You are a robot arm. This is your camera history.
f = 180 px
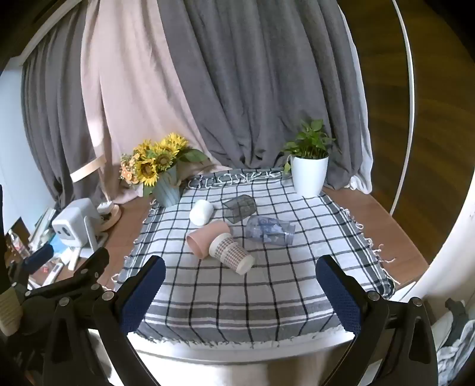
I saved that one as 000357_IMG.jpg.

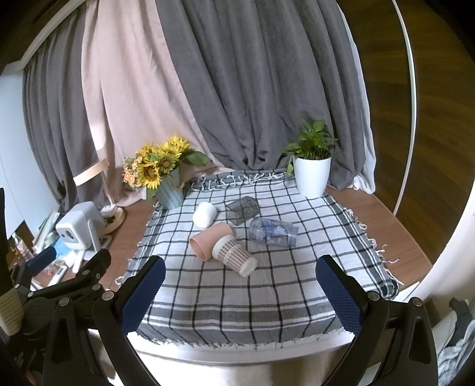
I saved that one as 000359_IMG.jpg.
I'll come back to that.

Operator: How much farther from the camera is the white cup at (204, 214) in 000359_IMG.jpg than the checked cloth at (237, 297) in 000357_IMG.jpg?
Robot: 20 cm
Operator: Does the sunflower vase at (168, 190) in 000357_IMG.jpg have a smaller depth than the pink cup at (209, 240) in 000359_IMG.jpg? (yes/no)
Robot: No
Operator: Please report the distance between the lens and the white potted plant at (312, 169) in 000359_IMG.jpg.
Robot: 56 cm
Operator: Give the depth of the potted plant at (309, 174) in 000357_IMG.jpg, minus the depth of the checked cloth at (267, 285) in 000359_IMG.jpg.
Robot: 21 cm
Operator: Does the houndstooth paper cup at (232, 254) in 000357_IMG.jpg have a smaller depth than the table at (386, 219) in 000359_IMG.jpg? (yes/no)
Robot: Yes
